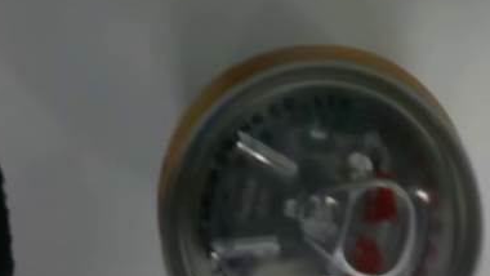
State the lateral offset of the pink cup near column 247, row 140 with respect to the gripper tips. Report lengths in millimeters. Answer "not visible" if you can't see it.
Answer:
not visible
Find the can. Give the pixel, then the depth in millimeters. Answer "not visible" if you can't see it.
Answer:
column 321, row 209, 145 mm
